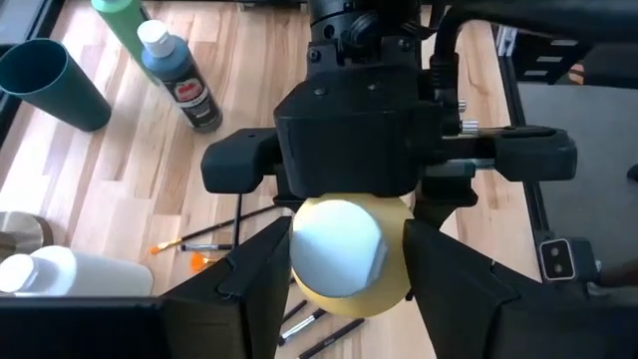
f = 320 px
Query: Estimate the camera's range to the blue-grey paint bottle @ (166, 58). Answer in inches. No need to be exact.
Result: Roughly 13 inches.
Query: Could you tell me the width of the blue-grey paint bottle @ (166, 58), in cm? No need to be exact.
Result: Roughly 4 centimeters.
